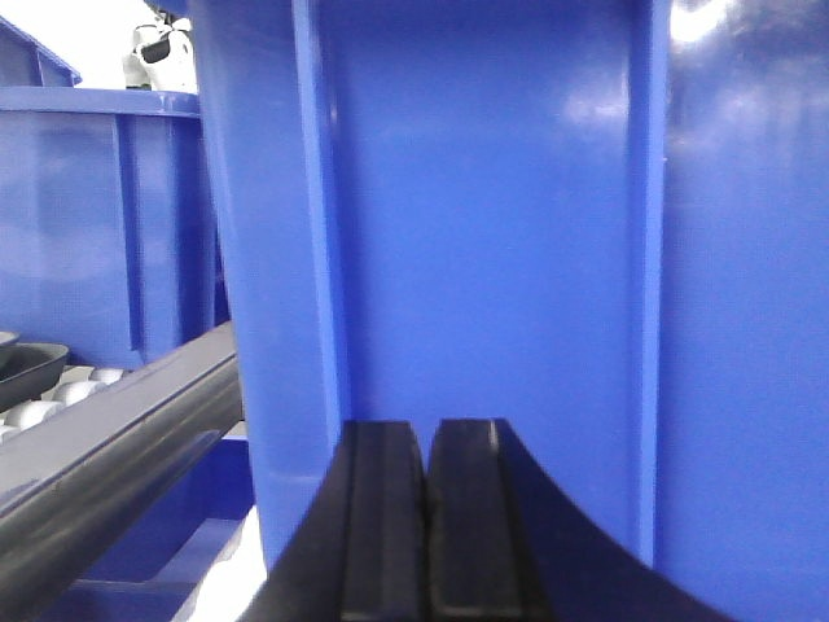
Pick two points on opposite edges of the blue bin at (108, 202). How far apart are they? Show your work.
True size ≈ 17.3 cm
Edges: (108, 91), (108, 364)
Apparent size = 364 − 91 = 273 px
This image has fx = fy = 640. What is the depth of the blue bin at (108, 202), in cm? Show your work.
Depth = focal length × true size ÷ apparent size = 640 × 17.3 ÷ 273 = 40.6 cm
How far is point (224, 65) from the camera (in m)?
0.145
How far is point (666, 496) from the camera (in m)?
0.156
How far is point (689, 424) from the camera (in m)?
0.152
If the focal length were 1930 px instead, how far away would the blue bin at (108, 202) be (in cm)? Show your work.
Depth = focal length × true size ÷ apparent size = 1930 × 17.3 ÷ 273 = 122.3 cm
